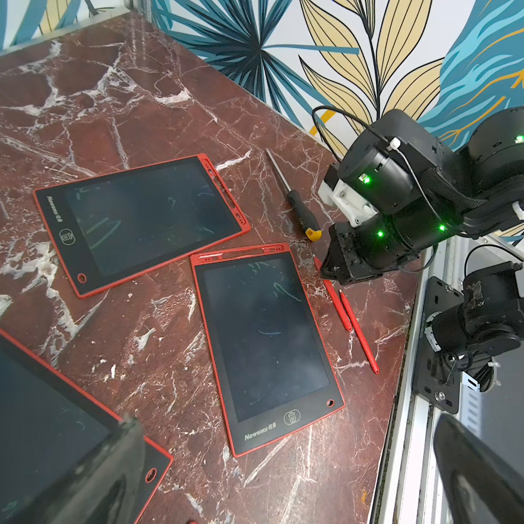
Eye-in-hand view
- what is distance between the red stylus at [363, 341] and the tablet at [273, 368]
Round it.
- 14 centimeters
- How much is the width of the tablet at [273, 368]? Round it.
- 14 centimeters
- Say which is more distant from the camera: the tablet at [273, 368] or the red stylus at [363, 341].
- the red stylus
